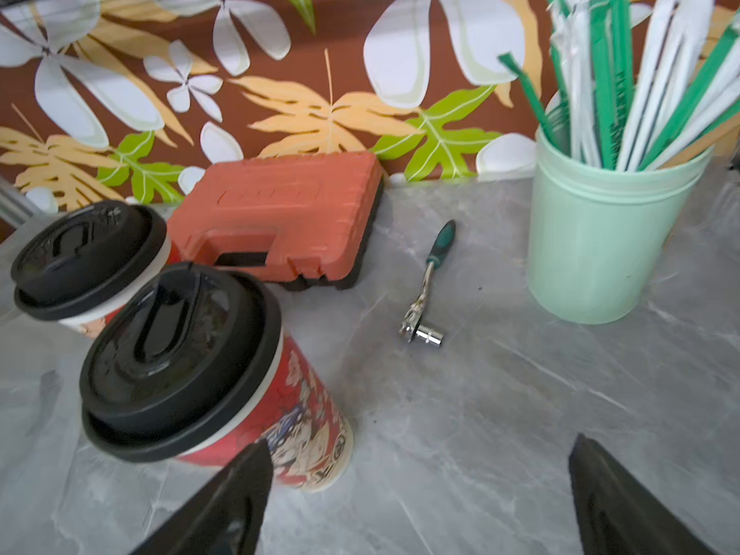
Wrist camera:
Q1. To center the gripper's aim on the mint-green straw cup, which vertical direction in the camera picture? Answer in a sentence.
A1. The answer is up.

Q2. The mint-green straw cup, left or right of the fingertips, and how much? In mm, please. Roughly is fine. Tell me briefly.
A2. Looks like 124 millimetres right.

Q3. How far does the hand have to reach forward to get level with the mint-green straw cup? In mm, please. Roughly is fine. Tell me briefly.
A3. The mint-green straw cup: 154 millimetres.

